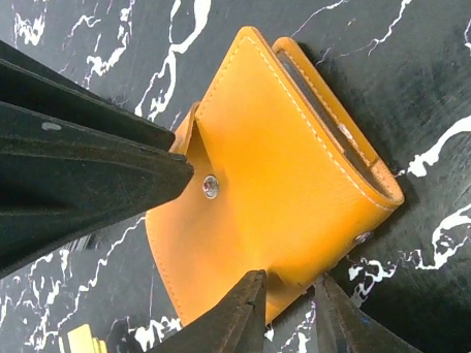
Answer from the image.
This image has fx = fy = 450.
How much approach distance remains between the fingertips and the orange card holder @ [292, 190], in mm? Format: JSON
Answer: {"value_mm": 15}
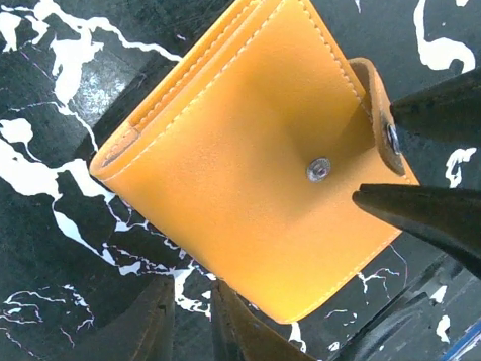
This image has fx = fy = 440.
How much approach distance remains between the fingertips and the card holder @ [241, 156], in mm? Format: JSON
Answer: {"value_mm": 18}
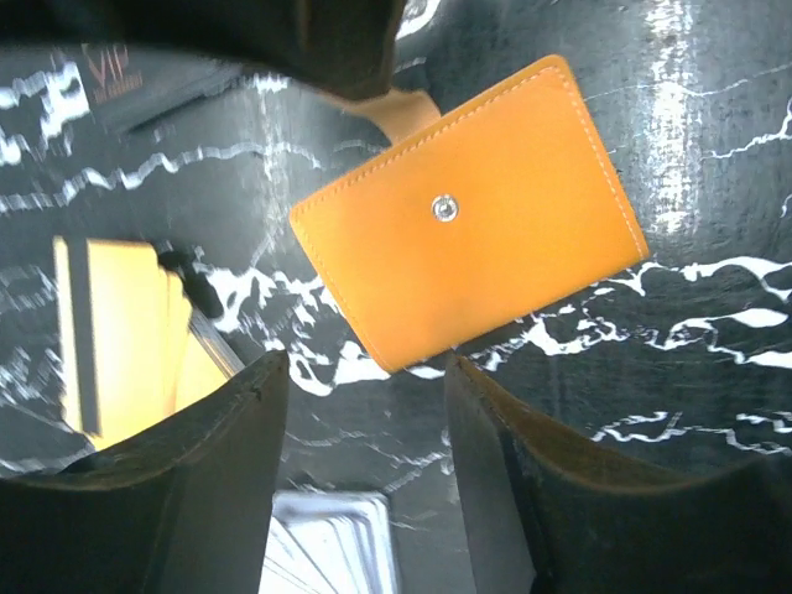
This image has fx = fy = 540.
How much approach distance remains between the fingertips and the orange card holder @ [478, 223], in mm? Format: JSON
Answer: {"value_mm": 54}
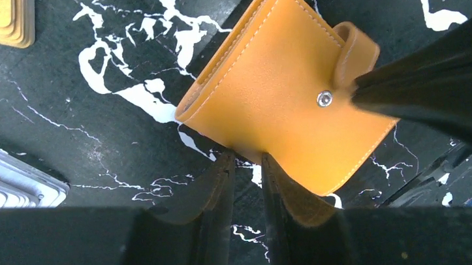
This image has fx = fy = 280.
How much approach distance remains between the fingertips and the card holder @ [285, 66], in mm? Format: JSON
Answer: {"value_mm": 20}
